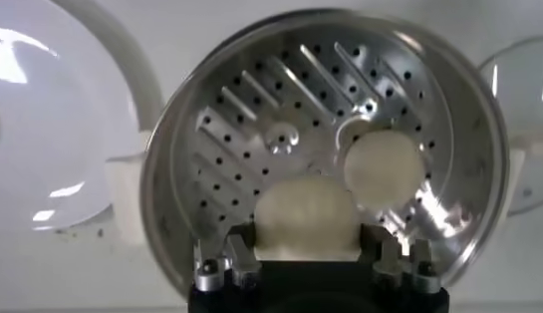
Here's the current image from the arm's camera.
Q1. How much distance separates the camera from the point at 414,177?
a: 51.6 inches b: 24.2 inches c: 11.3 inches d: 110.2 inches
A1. c

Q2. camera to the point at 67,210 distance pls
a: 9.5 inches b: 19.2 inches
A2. b

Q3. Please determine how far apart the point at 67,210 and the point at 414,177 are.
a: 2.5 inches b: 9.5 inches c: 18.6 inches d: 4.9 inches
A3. c

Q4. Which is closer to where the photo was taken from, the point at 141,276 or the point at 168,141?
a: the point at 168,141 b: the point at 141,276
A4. a

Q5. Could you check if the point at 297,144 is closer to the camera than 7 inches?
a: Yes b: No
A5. b

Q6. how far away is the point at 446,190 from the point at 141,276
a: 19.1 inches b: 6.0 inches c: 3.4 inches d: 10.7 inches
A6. a

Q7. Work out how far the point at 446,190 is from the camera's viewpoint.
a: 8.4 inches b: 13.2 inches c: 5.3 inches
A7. b

